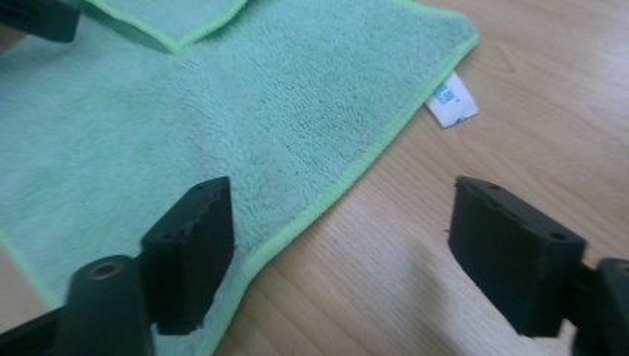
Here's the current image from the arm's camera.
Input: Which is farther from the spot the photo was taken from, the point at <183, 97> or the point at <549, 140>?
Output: the point at <183, 97>
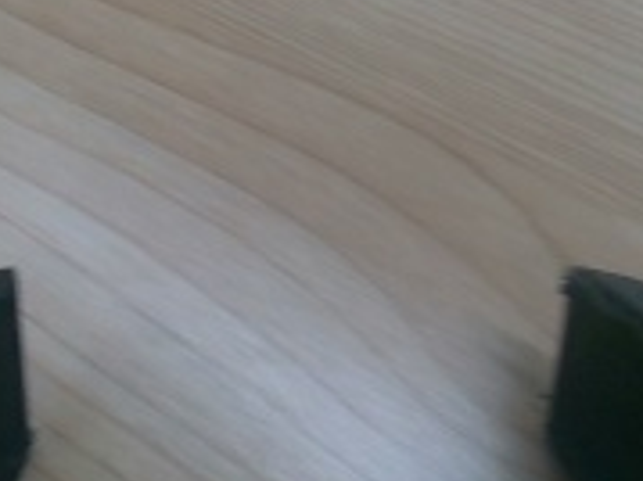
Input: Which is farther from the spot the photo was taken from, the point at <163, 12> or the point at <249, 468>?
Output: the point at <163, 12>
